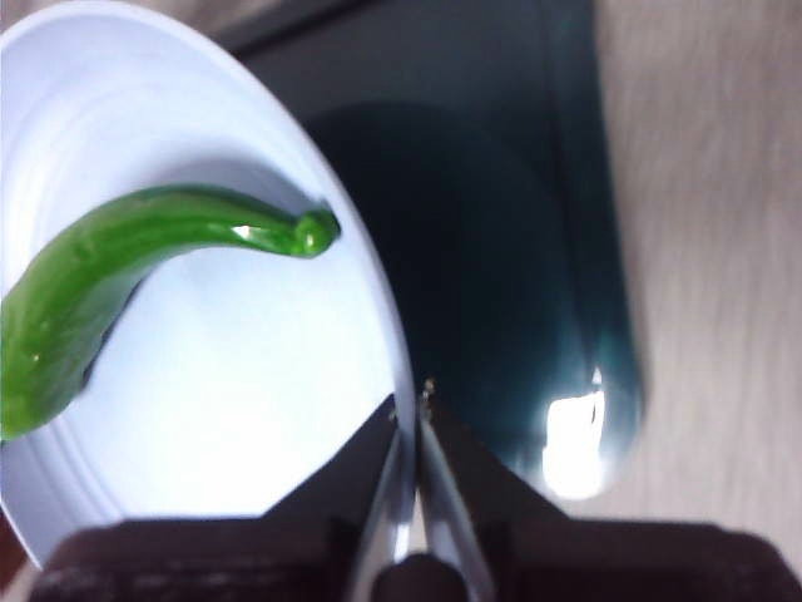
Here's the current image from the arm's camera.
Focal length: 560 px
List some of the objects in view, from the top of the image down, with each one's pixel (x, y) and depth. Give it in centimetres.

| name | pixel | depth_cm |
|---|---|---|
| black tray | [466, 137] | 17.7 |
| green pepper | [55, 320] | 17.1 |

